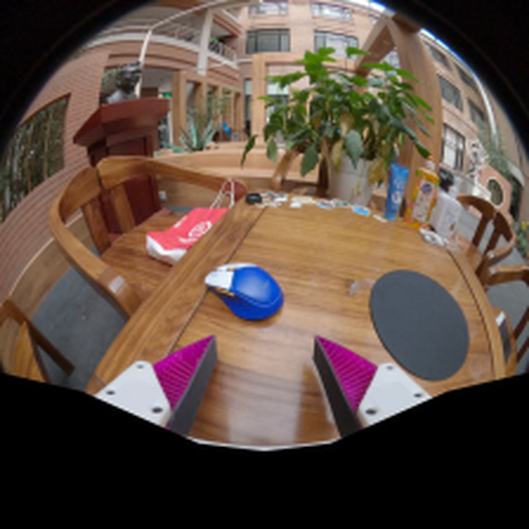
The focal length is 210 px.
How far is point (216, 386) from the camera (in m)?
0.174
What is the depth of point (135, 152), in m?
1.099
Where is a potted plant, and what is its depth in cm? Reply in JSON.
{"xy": [336, 121], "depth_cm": 70.7}
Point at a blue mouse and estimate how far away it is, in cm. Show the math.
Pixel: (249, 291)
Opposite edges: (229, 307), (264, 271)
Size in the image = √((264 - 229)² + (307 - 271)²) = 50 px
Real size ≈ 6.1 cm
Distance = focal length · real size / size in the image = 210 · 6.1 / 50 = 25.6 cm
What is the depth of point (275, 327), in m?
0.234
